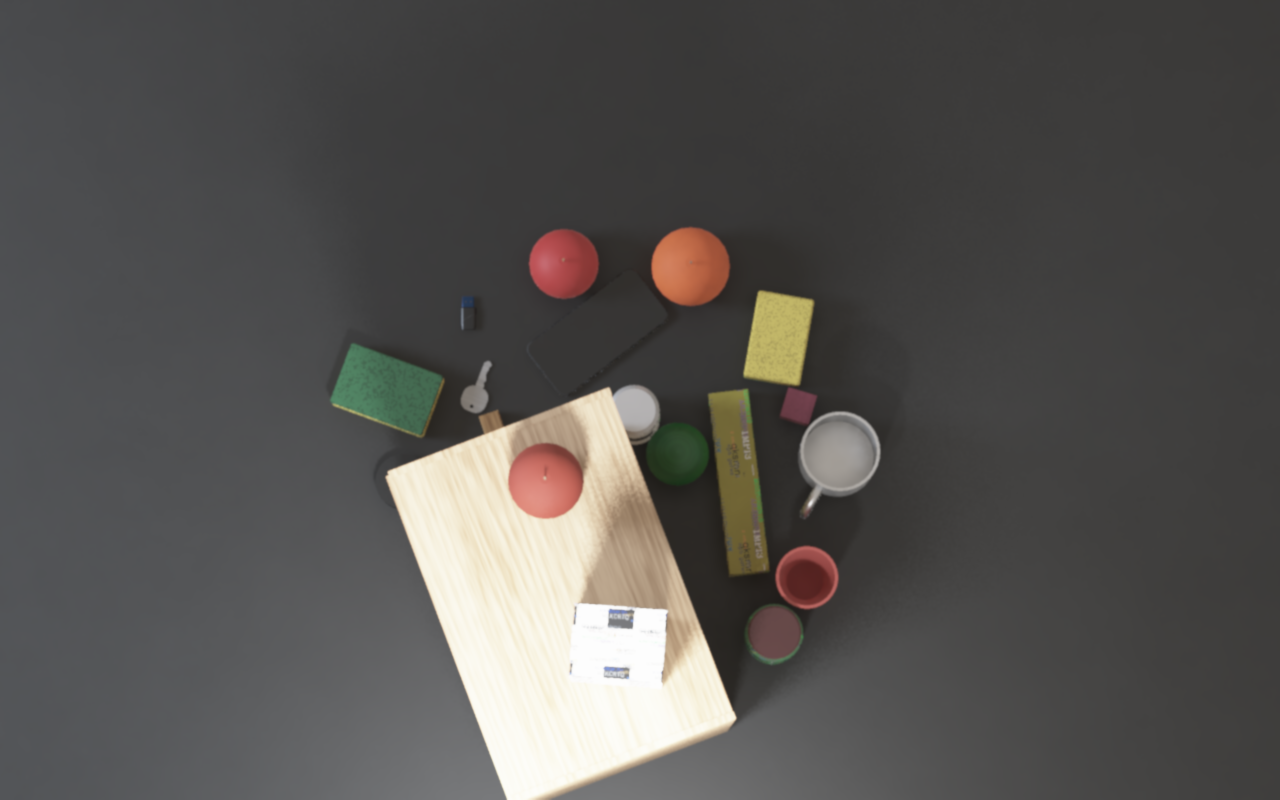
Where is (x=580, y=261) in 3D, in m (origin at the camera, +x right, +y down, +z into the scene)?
(-0.063, -0.147, 5.686)

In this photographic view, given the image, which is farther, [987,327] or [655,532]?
[987,327]

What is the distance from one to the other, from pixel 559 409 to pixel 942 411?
2.350 feet

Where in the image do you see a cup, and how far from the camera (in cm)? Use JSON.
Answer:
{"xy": [806, 577], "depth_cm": 571.8}

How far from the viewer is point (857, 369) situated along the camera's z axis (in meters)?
5.74

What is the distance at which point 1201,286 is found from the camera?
574.6 cm

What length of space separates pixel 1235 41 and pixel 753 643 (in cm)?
84.2

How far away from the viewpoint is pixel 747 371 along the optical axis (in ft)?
18.72

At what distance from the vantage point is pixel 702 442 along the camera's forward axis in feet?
18.65

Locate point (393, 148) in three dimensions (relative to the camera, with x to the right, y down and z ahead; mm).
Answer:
(-265, -271, 5761)

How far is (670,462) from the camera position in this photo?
566.8 centimetres

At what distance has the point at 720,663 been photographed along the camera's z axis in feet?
18.75

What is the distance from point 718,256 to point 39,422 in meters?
0.75

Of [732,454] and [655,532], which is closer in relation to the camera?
[655,532]

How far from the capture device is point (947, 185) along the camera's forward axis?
226.61 inches

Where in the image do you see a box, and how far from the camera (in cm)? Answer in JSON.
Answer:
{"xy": [738, 483], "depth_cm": 569.2}

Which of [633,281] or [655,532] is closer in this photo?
[655,532]

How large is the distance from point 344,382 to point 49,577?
0.38 metres

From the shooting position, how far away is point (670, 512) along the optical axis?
5.73 m
